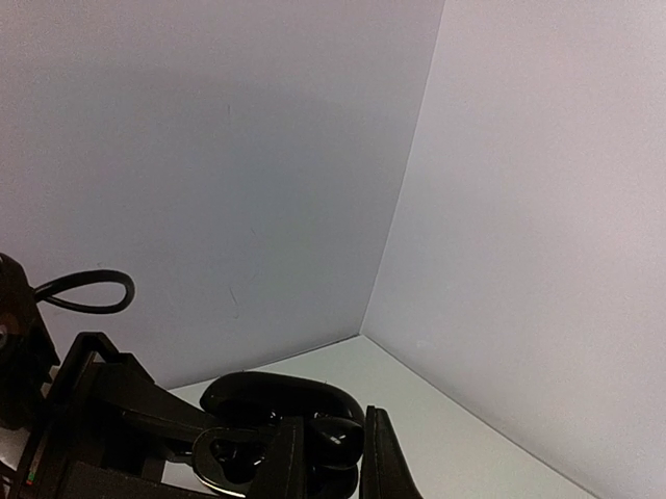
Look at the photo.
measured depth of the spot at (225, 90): 420 mm
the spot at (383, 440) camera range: 76 mm
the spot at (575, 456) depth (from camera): 466 mm
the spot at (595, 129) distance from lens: 431 mm
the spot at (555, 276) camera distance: 508 mm
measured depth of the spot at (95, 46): 292 mm
